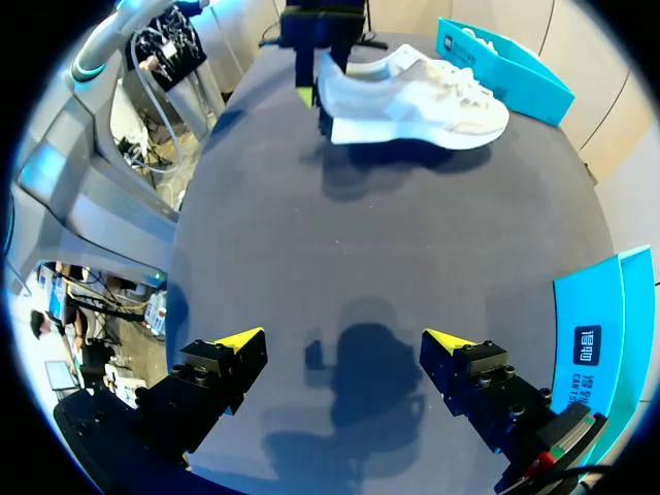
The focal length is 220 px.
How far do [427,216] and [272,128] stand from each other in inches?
13.03

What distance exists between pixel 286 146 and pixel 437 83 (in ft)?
0.869

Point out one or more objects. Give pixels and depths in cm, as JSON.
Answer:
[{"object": "counter", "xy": [413, 236], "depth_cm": 26.7}]

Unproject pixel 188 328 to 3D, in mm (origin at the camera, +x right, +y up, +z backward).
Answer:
(-246, -118, -263)

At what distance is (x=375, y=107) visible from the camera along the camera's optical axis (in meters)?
0.208

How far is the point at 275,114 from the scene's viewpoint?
37.3 centimetres

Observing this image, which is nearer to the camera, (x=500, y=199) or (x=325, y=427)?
(x=325, y=427)

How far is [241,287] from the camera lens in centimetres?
27.3

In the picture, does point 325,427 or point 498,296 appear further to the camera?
point 498,296

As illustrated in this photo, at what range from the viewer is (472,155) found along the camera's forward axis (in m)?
0.294

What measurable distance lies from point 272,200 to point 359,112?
0.176 m

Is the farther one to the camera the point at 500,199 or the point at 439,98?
the point at 500,199

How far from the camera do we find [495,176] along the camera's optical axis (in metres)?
0.278

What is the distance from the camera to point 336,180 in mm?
303

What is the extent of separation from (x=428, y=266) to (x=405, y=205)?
0.087 meters

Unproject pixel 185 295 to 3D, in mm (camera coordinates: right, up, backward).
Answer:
(-259, -68, -279)

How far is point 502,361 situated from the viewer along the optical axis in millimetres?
63

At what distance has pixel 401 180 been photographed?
0.957ft
